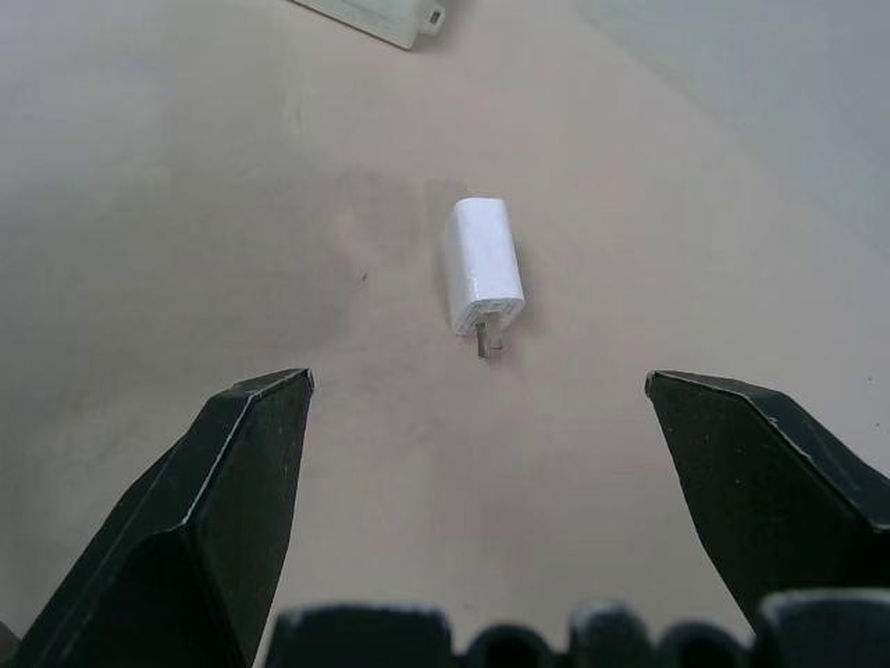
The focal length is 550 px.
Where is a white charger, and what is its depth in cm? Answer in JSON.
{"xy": [487, 298], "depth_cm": 21.8}
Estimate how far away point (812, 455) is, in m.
0.06
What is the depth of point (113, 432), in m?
0.20
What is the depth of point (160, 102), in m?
0.25
